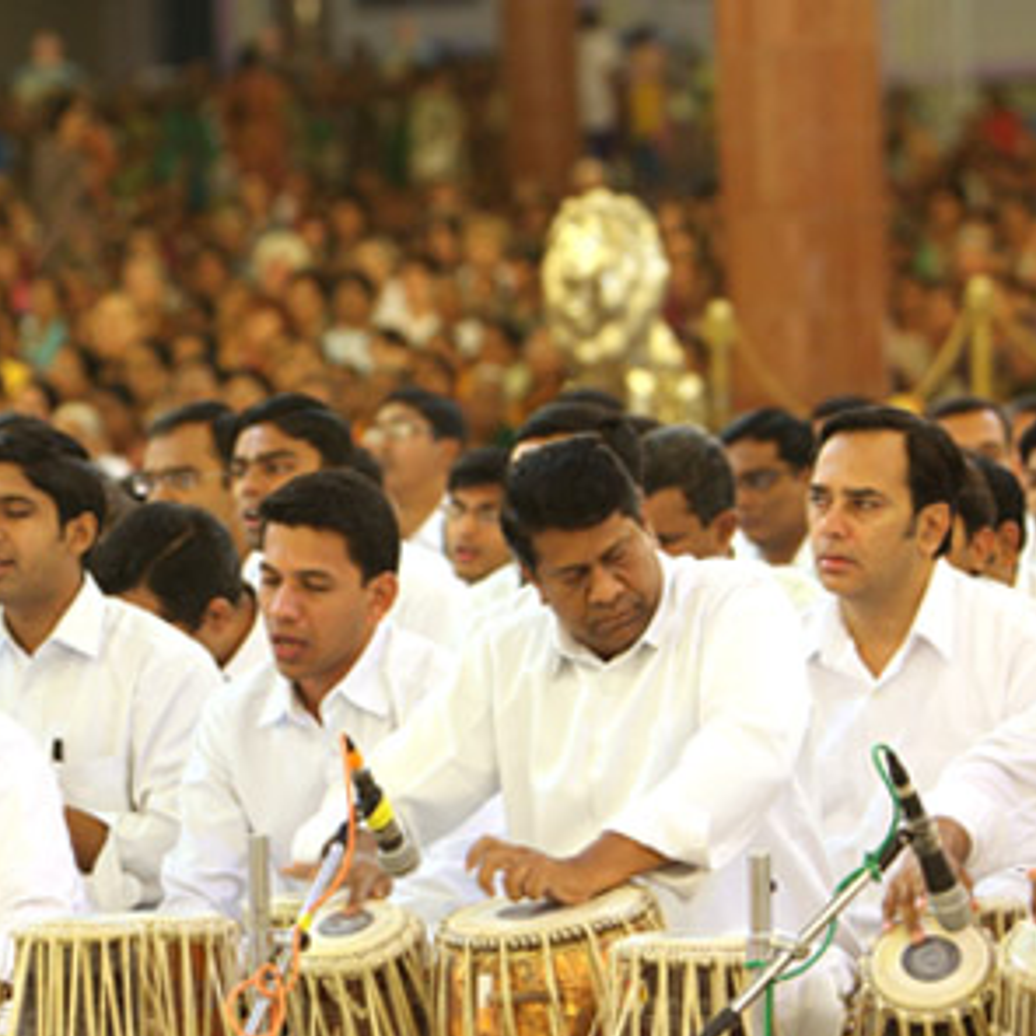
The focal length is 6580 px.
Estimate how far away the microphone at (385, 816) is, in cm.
1080.7
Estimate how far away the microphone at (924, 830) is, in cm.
1024.3
